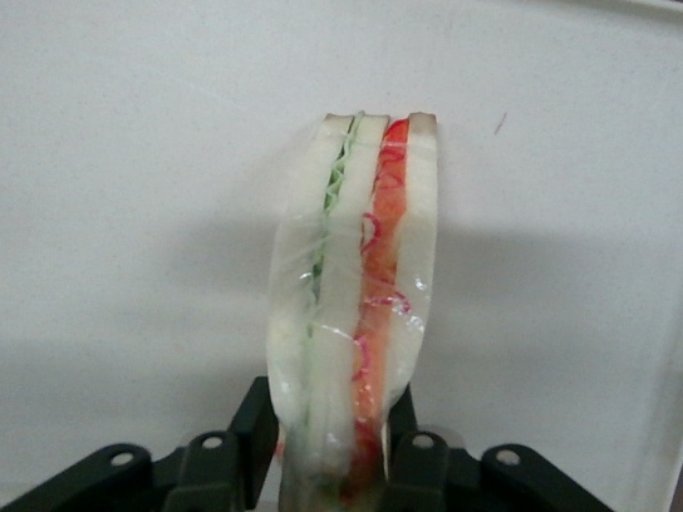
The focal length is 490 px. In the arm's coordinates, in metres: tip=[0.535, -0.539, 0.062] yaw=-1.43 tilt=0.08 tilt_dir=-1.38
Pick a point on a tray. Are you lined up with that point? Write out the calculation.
Tray: pixel (116, 127)
Where the gripper would land: (333, 402)
Gap right in the picture ≈ -0.085 m
Gap up in the picture ≈ 0.095 m
Picture right, in the arm's axes = (cos(yaw), sin(yaw)) = (cos(-1.43), sin(-1.43)) = (0.140, -0.990)
Picture up, in the arm's axes = (-sin(yaw), cos(yaw)) = (0.990, 0.140)
Move = gap right × picture right + gap up × picture up = -0.085 × (0.140, -0.990) + 0.095 × (0.990, 0.140) = (0.082, 0.097) m
New position = tip + move = (0.535, -0.539) + (0.082, 0.097) = (0.617, -0.442) m
Length of the move = √(0.082² + 0.097²) = 0.127 m
Lined up (within 0.02 m)? 0.127 ≥ 0.02, so no
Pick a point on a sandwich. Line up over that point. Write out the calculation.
Sandwich: pixel (354, 290)
Where the gripper would land: (333, 402)
Gap right in the picture ≈ 0.006 m
Gap up in the picture ≈ 0.044 m
Picture right, in the arm's axes = (cos(yaw), sin(yaw)) = (cos(-1.43), sin(-1.43)) = (0.140, -0.990)
Picture up, in the arm's axes = (-sin(yaw), cos(yaw)) = (0.990, 0.140)
Move = gap right × picture right + gap up × picture up = 0.006 × (0.140, -0.990) + 0.044 × (0.990, 0.140) = (0.044, 0.000) m
New position = tip + move = (0.535, -0.539) + (0.044, 0.000) = (0.579, -0.539) m
Length of the move = √(0.044² + 0.000²) = 0.044 m
Lined up before moving (within 0.02 m)? 0.044 ≥ 0.02, so no
